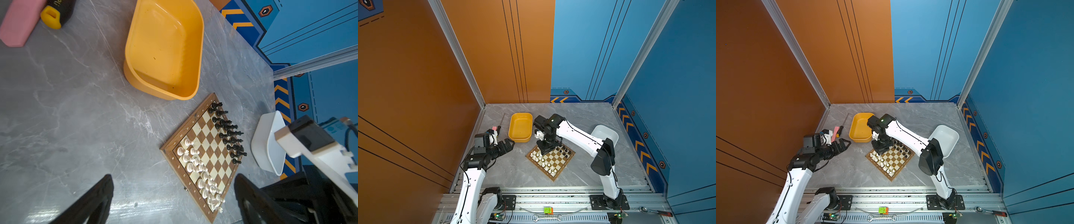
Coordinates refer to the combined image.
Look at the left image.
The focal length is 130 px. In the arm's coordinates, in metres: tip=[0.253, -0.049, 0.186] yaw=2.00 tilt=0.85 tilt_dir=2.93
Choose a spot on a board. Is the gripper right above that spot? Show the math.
Board: pixel (209, 144)
Spot straight below the gripper: (120, 154)
Offset right in the picture ~ 0.232 m
Offset up in the picture ~ 0.007 m
Picture right, in the arm's axes = (cos(yaw), sin(yaw)) = (cos(2.00), sin(2.00)) = (-0.416, 0.909)
Picture up, in the arm's axes = (-sin(yaw), cos(yaw)) = (-0.909, -0.416)
Move = offset right * picture right + offset up * picture up = 0.232 * (-0.416, 0.909) + 0.007 * (-0.909, -0.416) = (-0.103, 0.208) m
Target = tip + move = (0.253, -0.049) + (-0.103, 0.208) = (0.150, 0.159) m
Distance to move = sqrt((-0.103)**2 + 0.208**2) = 0.232 m
Lined up (within 0.02 m)? 0.232 >= 0.02, so no
